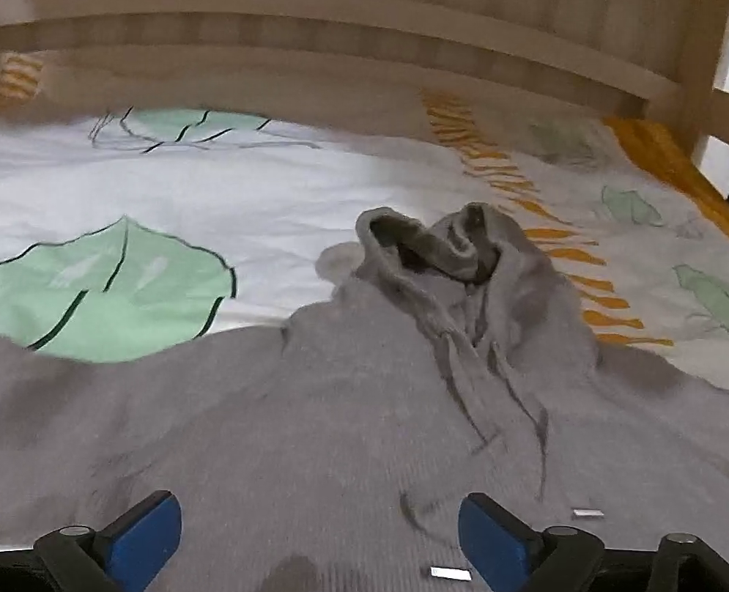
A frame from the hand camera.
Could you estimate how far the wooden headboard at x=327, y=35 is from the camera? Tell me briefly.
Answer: Its depth is about 103.0 centimetres.
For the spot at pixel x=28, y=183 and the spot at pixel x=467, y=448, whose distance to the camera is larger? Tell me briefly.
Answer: the spot at pixel x=28, y=183
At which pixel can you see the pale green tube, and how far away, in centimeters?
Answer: I can't see the pale green tube here.
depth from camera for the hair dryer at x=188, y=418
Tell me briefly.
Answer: No hair dryer in view, so I can't say.
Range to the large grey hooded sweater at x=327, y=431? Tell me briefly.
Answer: 27.1 centimetres or so.
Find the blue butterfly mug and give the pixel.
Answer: I can't see the blue butterfly mug here.
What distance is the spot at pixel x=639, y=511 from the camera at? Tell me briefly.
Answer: I'd say 25.3 centimetres.
